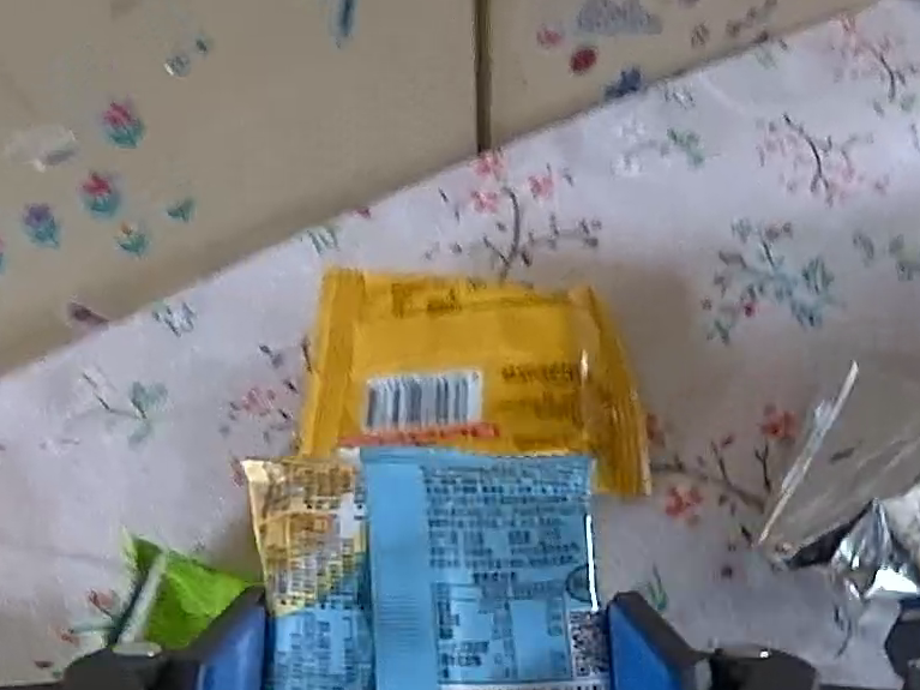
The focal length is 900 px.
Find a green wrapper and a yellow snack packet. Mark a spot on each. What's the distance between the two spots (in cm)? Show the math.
Green wrapper: pixel (180, 594), depth ≈ 17.9 cm
Yellow snack packet: pixel (474, 390), depth ≈ 21.0 cm
Offset across the image ≈ 7.6 cm
Depth offset = 21.0 - 17.9 = 3.1 cm
Total distance = sqrt(offset across the image^2 + depth offset^2) = sqrt(7.6^2 + 3.1^2) = 8.2 cm
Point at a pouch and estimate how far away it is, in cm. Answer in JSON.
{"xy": [912, 504], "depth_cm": 15.9}
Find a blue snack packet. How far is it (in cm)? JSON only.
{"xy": [302, 522], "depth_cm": 14.5}
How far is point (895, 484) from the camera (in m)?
0.163
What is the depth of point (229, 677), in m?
0.112
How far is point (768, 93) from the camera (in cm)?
31.5
